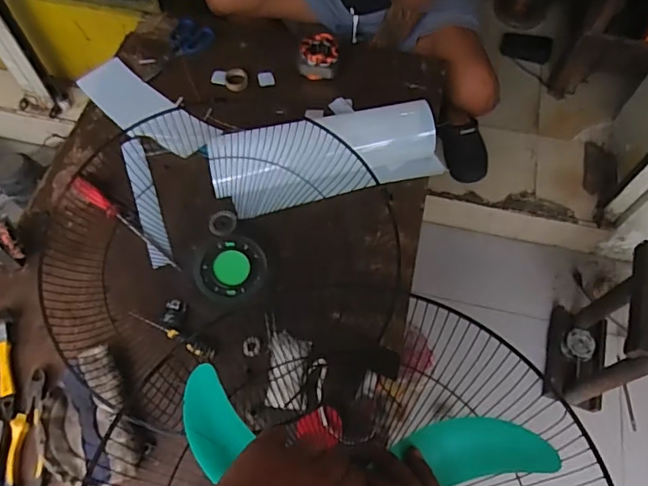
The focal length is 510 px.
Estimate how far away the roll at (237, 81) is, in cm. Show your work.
Edges: (236, 68), (236, 92)
Actual size ≈ 4.6 cm
Apparent size = 92 - 68 = 24 px
Depth = focal length · actual size / apparent size = 510 · 4.6 / 24 = 97.8 cm
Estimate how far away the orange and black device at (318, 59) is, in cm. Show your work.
Edges: (318, 33), (318, 80)
Actual size ≈ 9.0 cm
Apparent size = 80 - 33 = 47 px
Depth = focal length · actual size / apparent size = 510 · 9.0 / 47 = 97.7 cm
